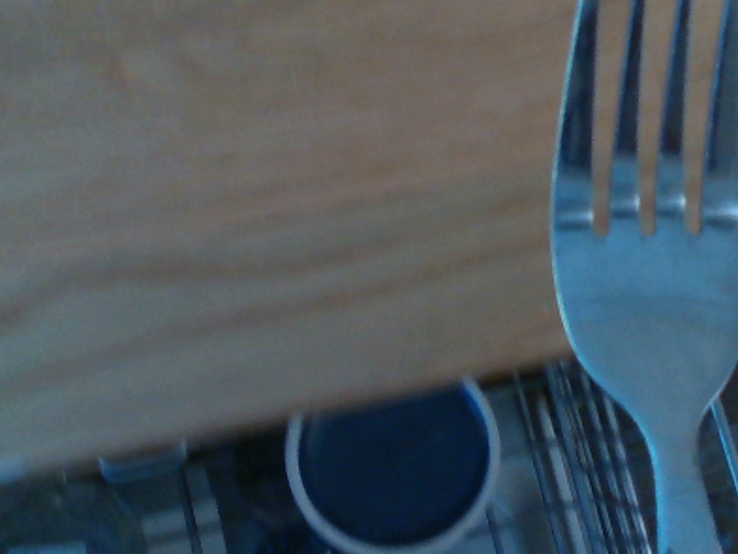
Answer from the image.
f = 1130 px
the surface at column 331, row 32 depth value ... 0.28 m
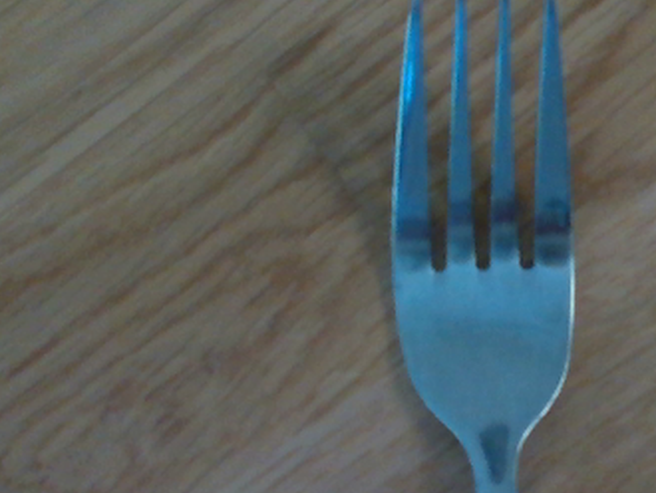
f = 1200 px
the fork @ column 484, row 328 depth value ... 0.18 m
